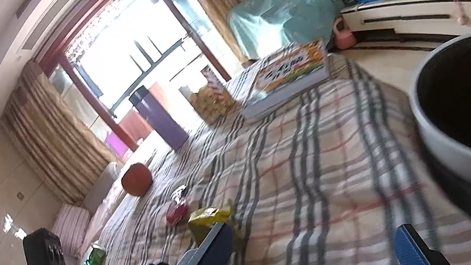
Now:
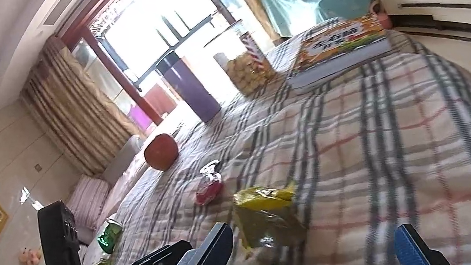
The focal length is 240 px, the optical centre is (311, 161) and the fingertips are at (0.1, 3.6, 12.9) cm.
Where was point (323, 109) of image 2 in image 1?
[266, 138]
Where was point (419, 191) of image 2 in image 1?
[333, 204]
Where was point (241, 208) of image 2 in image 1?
[193, 225]
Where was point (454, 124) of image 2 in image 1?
[362, 145]
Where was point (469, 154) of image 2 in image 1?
[371, 170]
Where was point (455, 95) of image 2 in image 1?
[367, 118]
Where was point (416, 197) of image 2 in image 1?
[329, 209]
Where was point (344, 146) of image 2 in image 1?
[277, 170]
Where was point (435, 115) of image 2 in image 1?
[349, 138]
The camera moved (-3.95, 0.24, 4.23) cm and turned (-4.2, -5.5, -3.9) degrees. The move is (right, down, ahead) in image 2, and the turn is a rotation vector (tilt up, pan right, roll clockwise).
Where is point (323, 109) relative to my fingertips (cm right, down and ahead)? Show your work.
Same point in image 1: (266, 138)
Lens distortion: small
Without the rotation = (266, 138) rotated by (4.2, 5.5, 3.9) degrees = (291, 118)
Disparity in x = 291 - 323 = -32 px
Pixels from centre = 291 - 311 = -20 px
Depth = (focal length · move right - pixels from centre · move ahead) / disparity = (240 · (-3.95) - (-20) · 4.23) / (-32) = (-948 - (-84.6)) / (-32) = -863.4 / (-32) = 27.0 cm
Right of the camera = (x - centre x) · depth / focal length = (323 - 311) · 27.0 / 240 = 1.4 cm
Down from the camera = (y - centre y) · depth / focal length = (109 - 161) · 27.0 / 240 = -5.8 cm
From the fingertips = (right, down, depth) - fingertips = (1.4, -5.8, 27.0) - (0.1, 3.6, 12.9) = (1.3, -9.4, 14.1) cm
If I closed now, would that point be between the fingertips? no
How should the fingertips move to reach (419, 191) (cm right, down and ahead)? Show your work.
Same point in image 1: (333, 204)
Lens distortion: too large to triangulate
Depth by eye ≈ 14.6 cm
Right of the camera ≈ 7.1 cm
Down from the camera ≈ 2.0 cm
From the fingertips = (right, down, depth) - fingertips = (7.1, 2.0, 14.6) - (0.1, 3.6, 12.9) = (7.0, -1.6, 1.7) cm
If I closed now, would that point be between the fingertips? no
